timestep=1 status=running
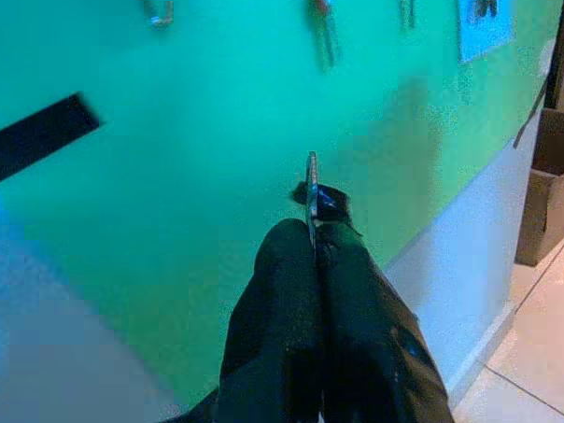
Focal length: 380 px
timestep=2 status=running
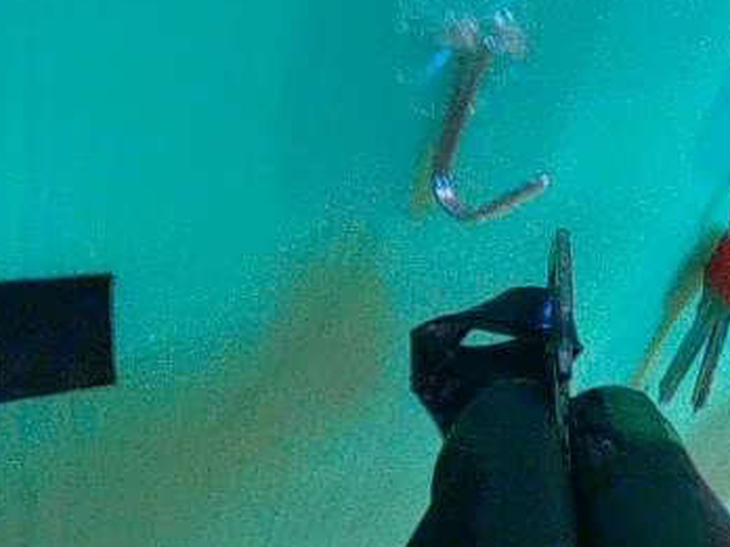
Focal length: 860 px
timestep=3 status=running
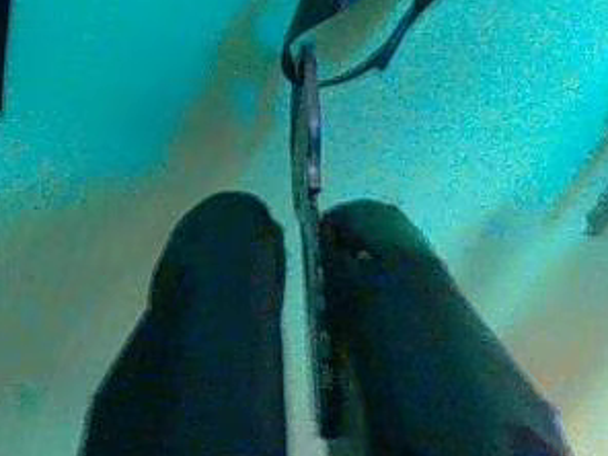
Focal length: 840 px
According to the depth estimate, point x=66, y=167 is 4.0 inches from the camera.
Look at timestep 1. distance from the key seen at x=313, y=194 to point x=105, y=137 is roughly 4.5 inches
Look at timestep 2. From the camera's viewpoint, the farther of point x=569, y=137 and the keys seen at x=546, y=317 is point x=569, y=137.
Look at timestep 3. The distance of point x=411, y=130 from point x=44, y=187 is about 2.4 inches.
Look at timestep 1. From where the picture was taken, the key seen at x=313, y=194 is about 4.1 inches away.
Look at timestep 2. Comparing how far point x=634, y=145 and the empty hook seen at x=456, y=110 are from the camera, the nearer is the empty hook seen at x=456, y=110.
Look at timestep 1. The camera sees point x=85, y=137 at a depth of 6.6 inches.
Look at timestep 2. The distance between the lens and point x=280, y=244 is 4.6 inches.
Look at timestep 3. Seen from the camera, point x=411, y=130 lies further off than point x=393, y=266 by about 1.9 inches.
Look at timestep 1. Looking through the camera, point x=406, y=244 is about 15.3 inches away.
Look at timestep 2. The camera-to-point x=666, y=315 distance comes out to 7.7 inches.
